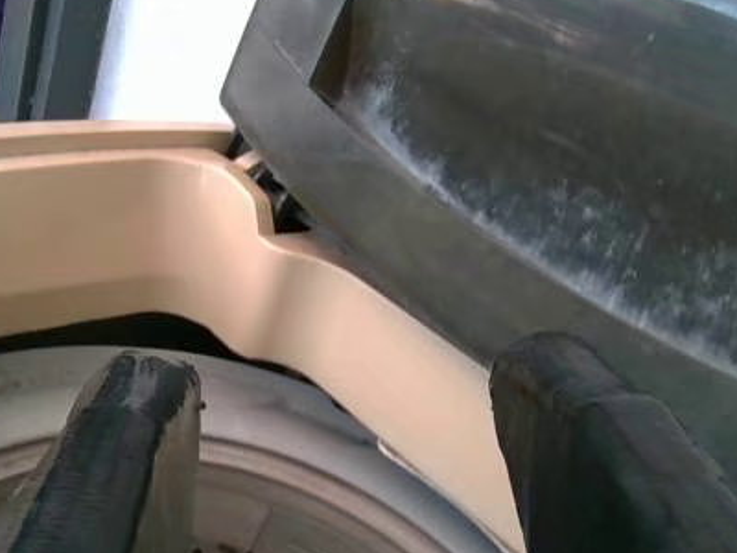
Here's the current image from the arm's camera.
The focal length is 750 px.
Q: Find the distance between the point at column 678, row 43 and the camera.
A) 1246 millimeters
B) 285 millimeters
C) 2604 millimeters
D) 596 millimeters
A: B)
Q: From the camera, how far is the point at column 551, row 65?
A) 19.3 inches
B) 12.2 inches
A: B)
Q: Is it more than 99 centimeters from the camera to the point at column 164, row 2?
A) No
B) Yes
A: A)
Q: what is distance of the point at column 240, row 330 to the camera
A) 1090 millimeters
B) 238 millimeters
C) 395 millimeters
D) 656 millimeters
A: C)
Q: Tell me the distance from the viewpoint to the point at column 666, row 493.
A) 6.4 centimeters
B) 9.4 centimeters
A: A)
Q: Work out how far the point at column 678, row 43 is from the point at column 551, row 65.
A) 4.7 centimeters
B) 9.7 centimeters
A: A)
